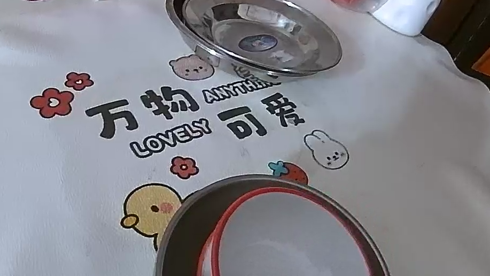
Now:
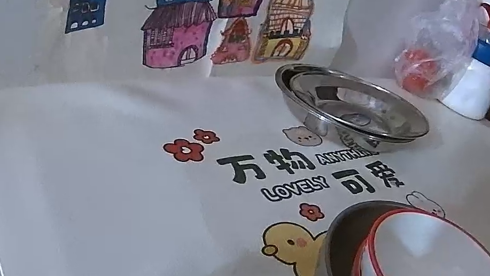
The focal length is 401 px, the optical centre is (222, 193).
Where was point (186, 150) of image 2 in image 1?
[54, 102]
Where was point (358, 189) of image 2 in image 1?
[246, 131]
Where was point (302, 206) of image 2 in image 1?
[175, 160]
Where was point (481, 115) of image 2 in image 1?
[416, 32]
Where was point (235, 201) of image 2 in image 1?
[98, 162]
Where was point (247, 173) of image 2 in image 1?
[118, 123]
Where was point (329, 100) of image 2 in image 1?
[231, 19]
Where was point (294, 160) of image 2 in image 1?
[175, 101]
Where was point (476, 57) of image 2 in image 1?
out of view
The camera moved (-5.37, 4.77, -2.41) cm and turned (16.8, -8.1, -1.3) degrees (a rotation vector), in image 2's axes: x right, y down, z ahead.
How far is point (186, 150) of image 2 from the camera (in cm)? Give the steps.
Same point in image 1: (54, 102)
Lens distortion: too large to triangulate
Depth by eye ≈ 31.5 cm
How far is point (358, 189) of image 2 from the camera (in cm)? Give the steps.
Same point in image 1: (246, 131)
Lens distortion: too large to triangulate
Depth by eye ≈ 33.1 cm
